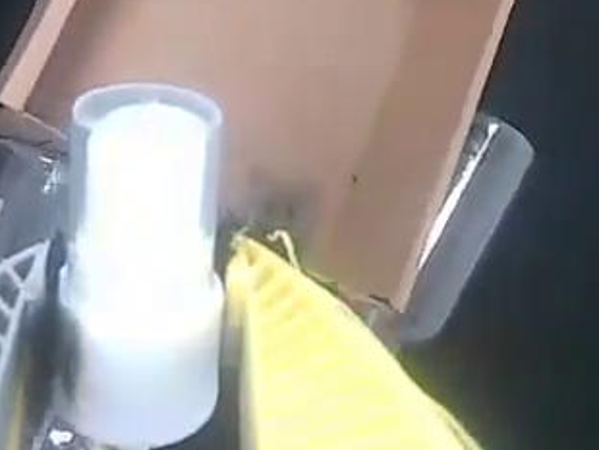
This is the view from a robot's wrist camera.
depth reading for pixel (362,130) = 376 millimeters
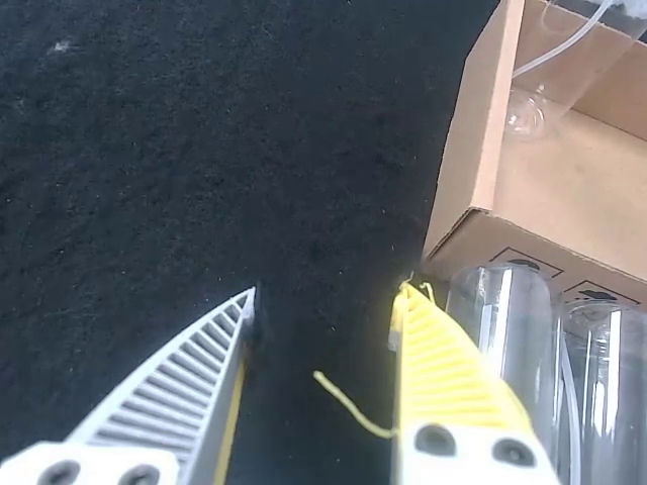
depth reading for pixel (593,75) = 252 millimeters
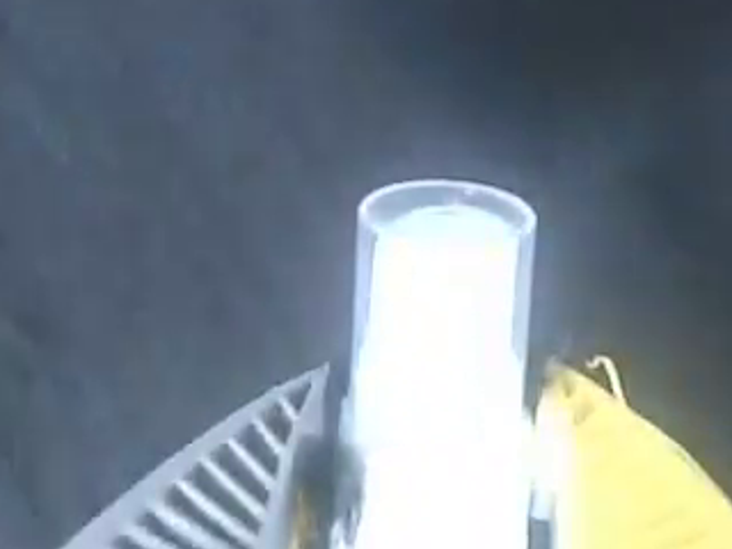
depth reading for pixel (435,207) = 124 millimeters
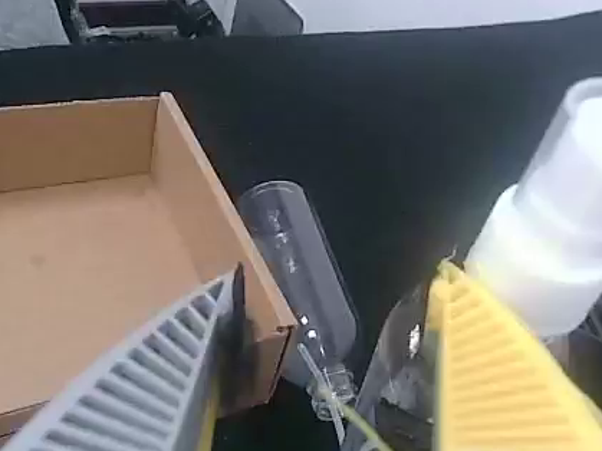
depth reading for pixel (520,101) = 512 millimeters
